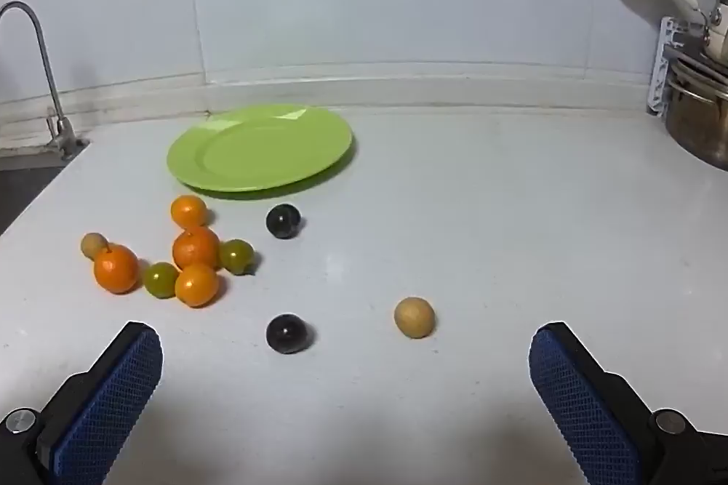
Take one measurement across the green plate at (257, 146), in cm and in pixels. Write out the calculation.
Physical size ≈ 21.6 cm
Opposite edges: (167, 159), (351, 136)
Size in pixels = √((351 − 167)² + (159 − 136)²) = 185 px
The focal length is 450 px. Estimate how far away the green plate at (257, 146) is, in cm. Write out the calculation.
Distance from the camera = focal length × physical size ÷ size in pixels = 450 × 21.6 ÷ 185 = 52.5 cm
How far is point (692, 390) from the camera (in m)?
0.213
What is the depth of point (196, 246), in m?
0.336
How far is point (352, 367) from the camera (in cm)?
27.0
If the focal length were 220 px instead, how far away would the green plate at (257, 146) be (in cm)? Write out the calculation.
Distance from the camera = focal length × physical size ÷ size in pixels = 220 × 21.6 ÷ 185 = 25.7 cm
